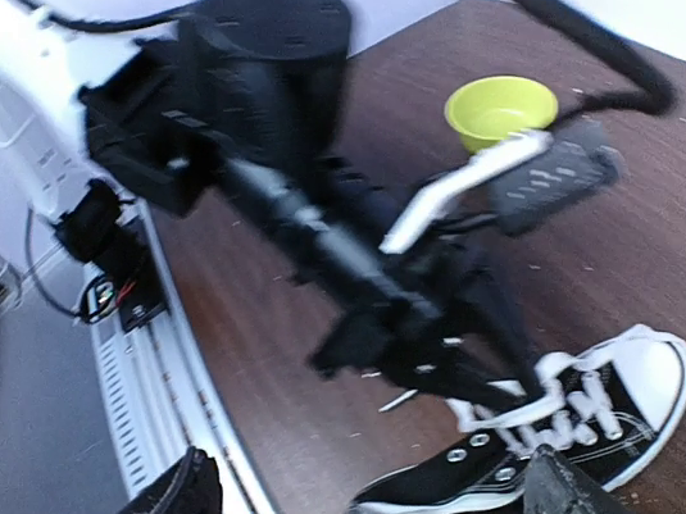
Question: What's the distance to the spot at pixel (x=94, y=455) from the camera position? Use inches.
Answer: Its depth is about 14.6 in.

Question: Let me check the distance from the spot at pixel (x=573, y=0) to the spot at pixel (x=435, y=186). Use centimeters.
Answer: My estimate is 64.4 cm.

